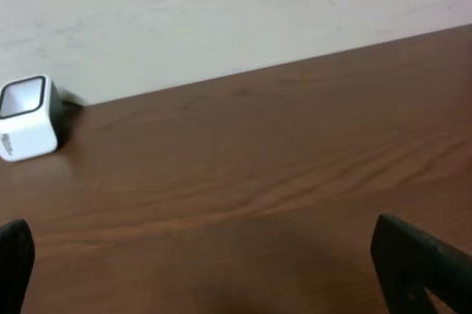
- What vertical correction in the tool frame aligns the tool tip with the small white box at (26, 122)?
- 117 mm down.
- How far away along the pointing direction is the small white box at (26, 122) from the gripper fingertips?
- Approx. 357 mm.
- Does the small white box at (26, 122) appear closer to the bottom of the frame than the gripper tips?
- No.
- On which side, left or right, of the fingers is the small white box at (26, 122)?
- Left.
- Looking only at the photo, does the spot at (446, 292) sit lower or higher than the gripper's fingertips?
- Lower.
